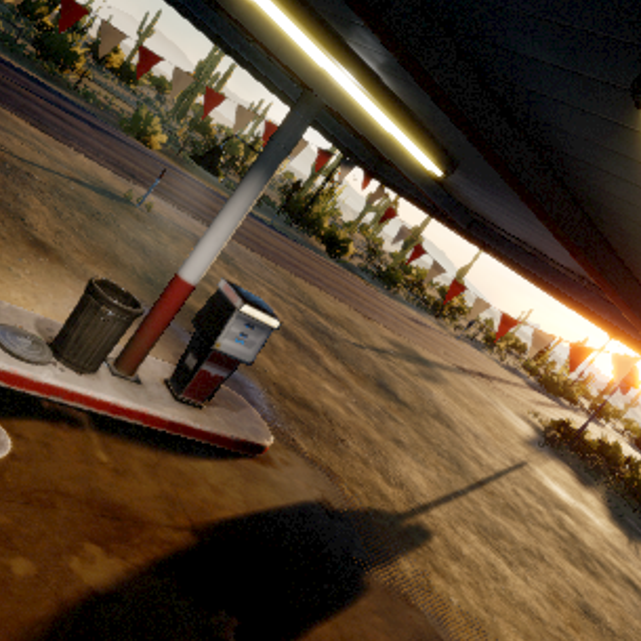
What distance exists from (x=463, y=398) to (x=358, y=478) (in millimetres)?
13596

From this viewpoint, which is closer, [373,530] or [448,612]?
[448,612]

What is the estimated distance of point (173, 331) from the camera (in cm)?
1111

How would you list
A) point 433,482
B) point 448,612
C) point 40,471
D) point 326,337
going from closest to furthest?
point 40,471 < point 448,612 < point 433,482 < point 326,337

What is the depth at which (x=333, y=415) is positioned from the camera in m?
12.7

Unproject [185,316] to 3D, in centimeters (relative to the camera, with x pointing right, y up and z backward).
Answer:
(-236, 6, -1198)

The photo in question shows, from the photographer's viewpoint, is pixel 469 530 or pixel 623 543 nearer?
pixel 469 530

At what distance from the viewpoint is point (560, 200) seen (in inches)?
179

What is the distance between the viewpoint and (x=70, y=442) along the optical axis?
643cm

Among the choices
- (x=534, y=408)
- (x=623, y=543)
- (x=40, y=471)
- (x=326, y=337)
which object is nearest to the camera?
(x=40, y=471)

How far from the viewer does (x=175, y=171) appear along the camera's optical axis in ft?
85.2

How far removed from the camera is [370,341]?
21.3 metres

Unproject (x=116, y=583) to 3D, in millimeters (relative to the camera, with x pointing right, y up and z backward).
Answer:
(-1553, -2018, -5152)

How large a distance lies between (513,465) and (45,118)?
1591 cm

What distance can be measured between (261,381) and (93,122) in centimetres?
1512

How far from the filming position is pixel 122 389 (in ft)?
25.1

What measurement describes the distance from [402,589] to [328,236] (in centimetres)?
2946

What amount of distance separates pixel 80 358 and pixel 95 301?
648mm

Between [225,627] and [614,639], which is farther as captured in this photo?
[614,639]

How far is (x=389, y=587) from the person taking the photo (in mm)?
8237

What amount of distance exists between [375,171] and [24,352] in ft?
21.0

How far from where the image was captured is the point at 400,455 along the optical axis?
1327cm

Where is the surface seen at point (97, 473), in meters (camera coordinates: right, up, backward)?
(-2.06, -1.43, -6.27)
